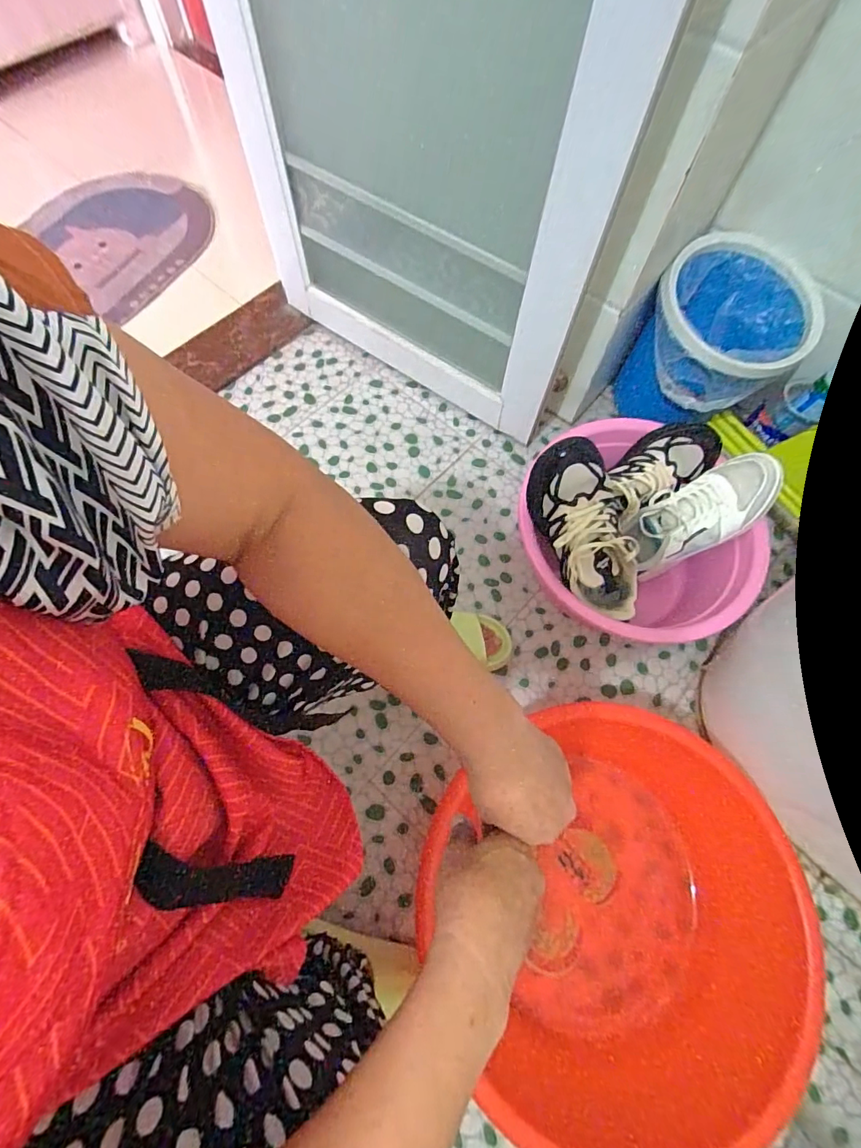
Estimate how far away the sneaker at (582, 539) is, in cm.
68.8
